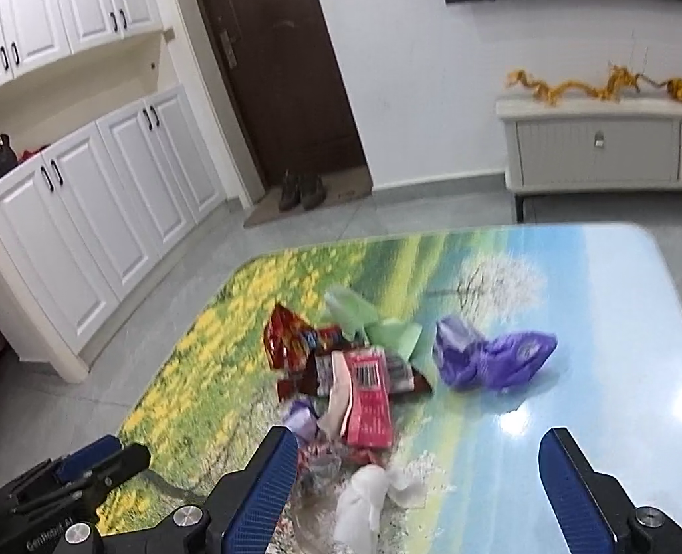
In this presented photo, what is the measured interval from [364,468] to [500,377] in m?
0.12

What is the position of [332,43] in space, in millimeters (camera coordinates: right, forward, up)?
(-75, 1491, 957)

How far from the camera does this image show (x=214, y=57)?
2243 millimetres

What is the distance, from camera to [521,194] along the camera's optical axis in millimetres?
1330

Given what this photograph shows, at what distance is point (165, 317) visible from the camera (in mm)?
1728

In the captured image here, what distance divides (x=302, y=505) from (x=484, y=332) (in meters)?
0.21

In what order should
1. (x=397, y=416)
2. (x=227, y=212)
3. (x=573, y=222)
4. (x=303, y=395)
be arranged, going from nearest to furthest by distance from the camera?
(x=397, y=416) → (x=303, y=395) → (x=573, y=222) → (x=227, y=212)

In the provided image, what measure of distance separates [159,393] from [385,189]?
4.989 ft

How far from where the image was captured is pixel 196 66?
2.13 metres

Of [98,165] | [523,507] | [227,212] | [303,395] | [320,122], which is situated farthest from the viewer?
[227,212]

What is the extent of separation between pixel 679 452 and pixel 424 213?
153.6 centimetres

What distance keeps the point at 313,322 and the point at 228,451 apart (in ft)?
0.56

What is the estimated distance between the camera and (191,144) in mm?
2311

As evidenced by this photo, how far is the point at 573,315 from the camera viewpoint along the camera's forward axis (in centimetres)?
31.8

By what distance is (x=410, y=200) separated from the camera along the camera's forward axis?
1.81 meters

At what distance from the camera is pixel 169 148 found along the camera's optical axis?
2.15m

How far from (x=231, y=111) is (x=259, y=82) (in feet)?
0.84

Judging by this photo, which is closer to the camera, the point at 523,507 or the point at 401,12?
the point at 523,507

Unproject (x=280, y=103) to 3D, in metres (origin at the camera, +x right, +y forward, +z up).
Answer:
(-0.402, 2.358, 1.067)

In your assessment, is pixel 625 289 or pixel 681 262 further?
pixel 681 262

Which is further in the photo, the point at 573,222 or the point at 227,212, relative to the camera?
the point at 227,212

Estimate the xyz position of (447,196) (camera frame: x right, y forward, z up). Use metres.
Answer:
(0.453, 1.725, 0.358)

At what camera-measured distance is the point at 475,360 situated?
0.28 m
